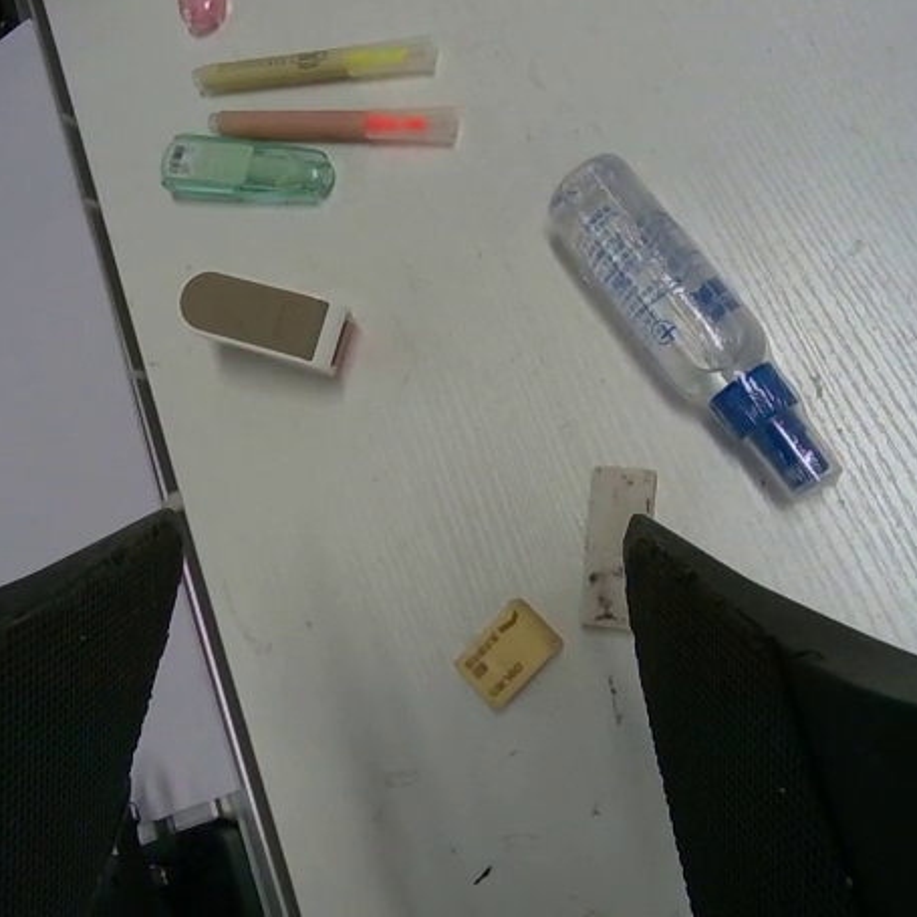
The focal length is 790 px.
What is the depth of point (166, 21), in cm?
38.6
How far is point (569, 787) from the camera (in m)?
0.27
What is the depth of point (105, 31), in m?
0.40
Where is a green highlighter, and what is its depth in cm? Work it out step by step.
Position in the image: (202, 170)
Endpoints: (246, 200), (249, 142)
Size in pixels = √((249 - 246)² + (200 - 142)²) = 58 px
True size ≈ 2.5 cm
Distance = focal length · true size / size in pixels = 790 · 2.5 / 58 = 34.1 cm
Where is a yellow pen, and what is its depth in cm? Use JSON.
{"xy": [396, 59], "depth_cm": 33.1}
